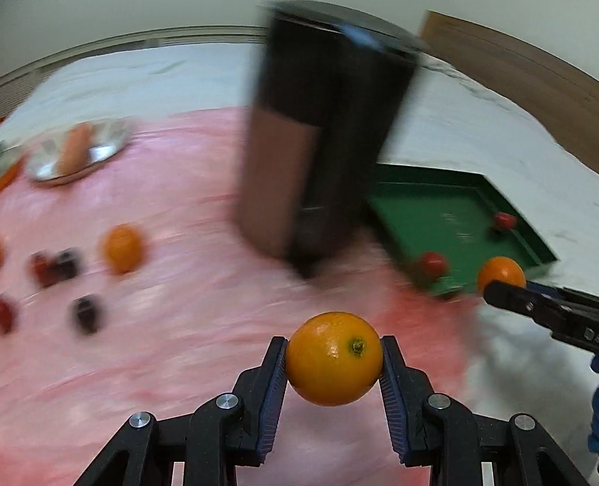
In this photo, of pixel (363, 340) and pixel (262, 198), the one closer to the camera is pixel (363, 340).
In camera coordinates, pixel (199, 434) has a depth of 2.4 inches.
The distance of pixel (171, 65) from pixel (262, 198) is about 32.5 inches.
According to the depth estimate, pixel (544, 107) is 33.5 inches from the camera.
